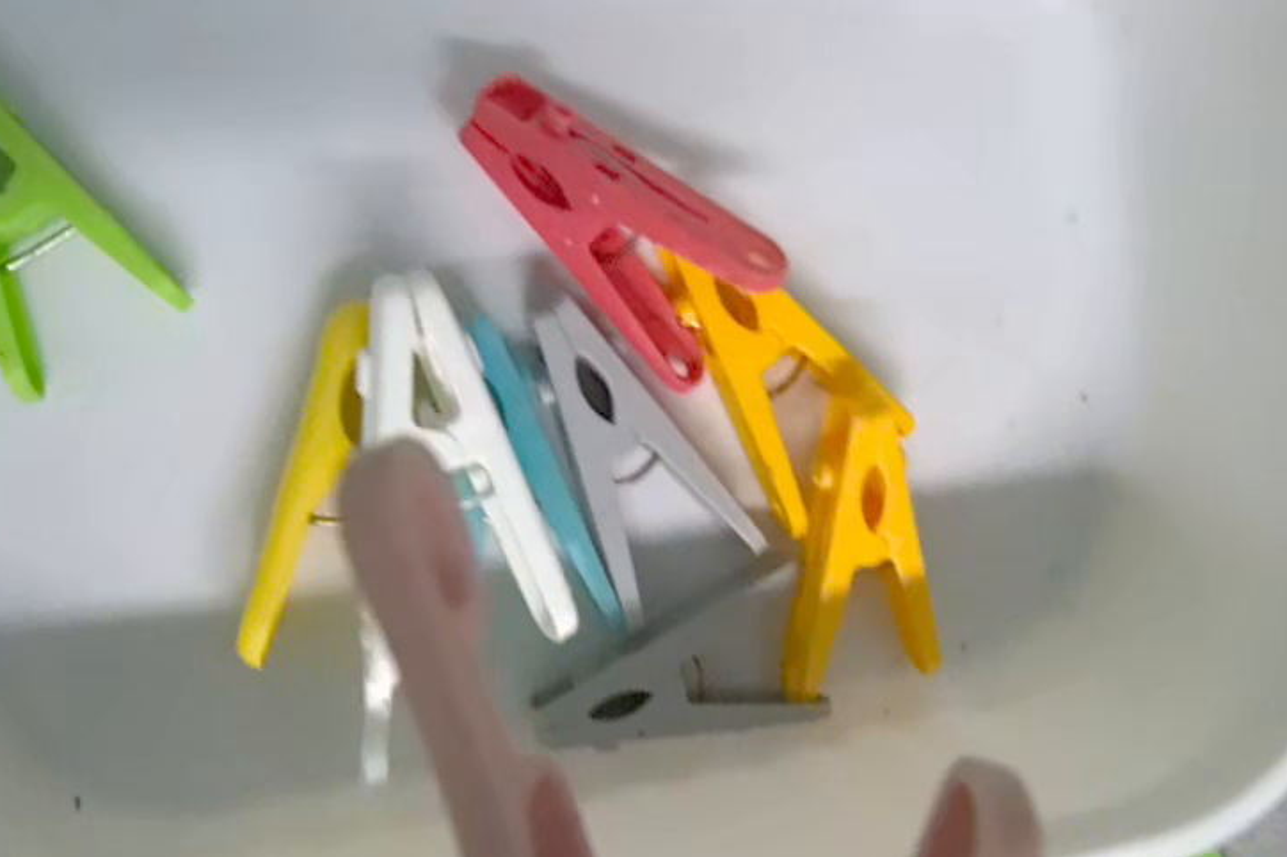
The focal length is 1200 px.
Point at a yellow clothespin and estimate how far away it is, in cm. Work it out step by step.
Location: (340, 351)
Endpoints: (261, 666), (364, 305)
Apparent size = sqrt((364 - 261)^2 + (666 - 305)^2) = 375 px
Physical size ≈ 5.9 cm
Depth = focal length * physical size / apparent size = 1200 * 5.9 / 375 = 18.9 cm
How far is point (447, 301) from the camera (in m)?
0.208
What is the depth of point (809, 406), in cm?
22.6
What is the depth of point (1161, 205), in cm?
24.0
